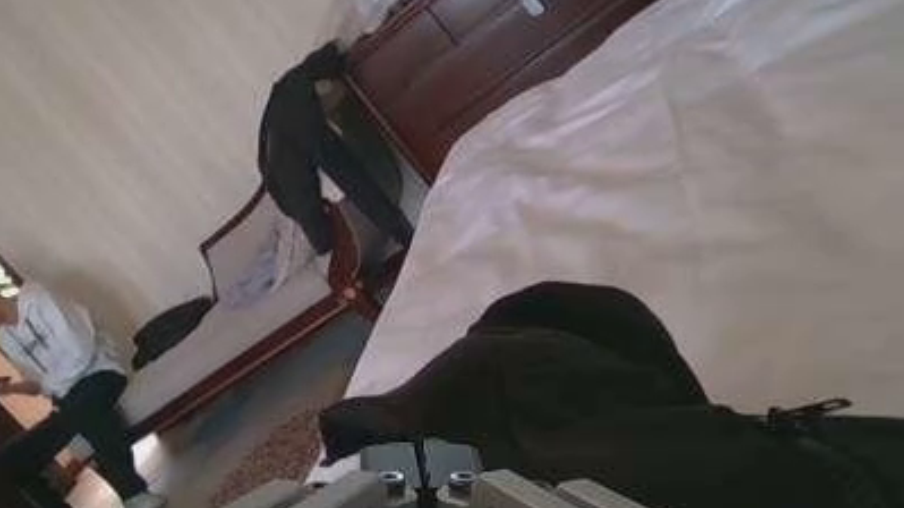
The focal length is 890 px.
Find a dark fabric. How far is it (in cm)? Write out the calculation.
Position in the image: (175, 323)
Opposite edges: (137, 349), (211, 300)
Apparent span = √((211 − 137)² + (349 − 300)²) = 89 px
Actual span ≈ 42.1 cm
Distance = focal length × actual span ÷ apparent span = 890 × 42.1 ÷ 89 = 421.0 cm
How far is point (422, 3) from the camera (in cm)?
299.3
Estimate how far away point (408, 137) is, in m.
3.206
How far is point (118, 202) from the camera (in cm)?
416.1
